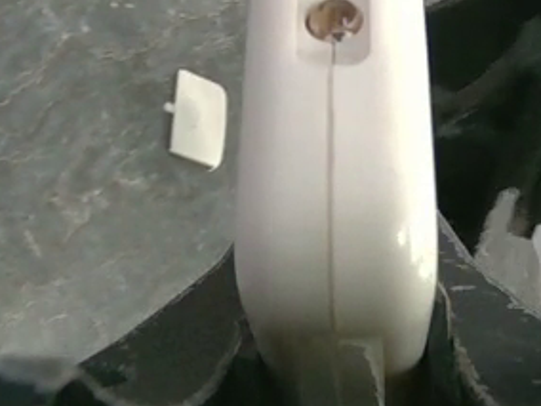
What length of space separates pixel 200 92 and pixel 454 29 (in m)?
0.168

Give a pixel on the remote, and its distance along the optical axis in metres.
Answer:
(336,92), 0.069 metres

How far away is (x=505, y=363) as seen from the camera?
0.077 metres

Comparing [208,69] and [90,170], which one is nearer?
[90,170]

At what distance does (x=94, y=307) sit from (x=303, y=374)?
1.026ft

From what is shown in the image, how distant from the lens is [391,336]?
7.2 cm

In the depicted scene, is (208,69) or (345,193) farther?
(208,69)

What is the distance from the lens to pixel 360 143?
2.66 inches

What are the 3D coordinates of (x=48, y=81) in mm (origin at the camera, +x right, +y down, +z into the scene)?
(-100, -56, 383)

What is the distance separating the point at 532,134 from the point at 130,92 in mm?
241

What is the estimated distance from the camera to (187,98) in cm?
44.8

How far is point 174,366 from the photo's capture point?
0.079 meters

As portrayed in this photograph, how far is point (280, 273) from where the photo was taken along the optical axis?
0.069m

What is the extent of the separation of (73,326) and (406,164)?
320 millimetres

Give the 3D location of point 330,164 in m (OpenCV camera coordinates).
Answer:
(0.005, -0.003, 0.067)

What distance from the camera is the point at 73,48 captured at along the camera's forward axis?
0.398m

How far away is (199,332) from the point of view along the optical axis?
0.087 m

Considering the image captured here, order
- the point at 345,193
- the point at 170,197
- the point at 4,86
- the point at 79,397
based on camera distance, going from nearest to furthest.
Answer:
1. the point at 79,397
2. the point at 345,193
3. the point at 4,86
4. the point at 170,197
